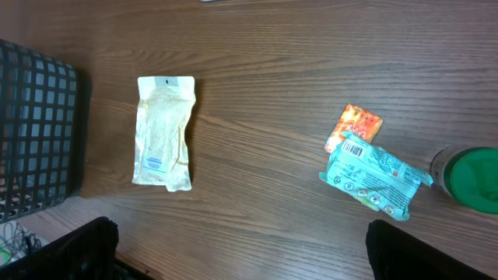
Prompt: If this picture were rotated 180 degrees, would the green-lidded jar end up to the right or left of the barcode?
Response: left

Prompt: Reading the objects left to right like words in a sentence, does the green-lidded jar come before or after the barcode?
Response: after

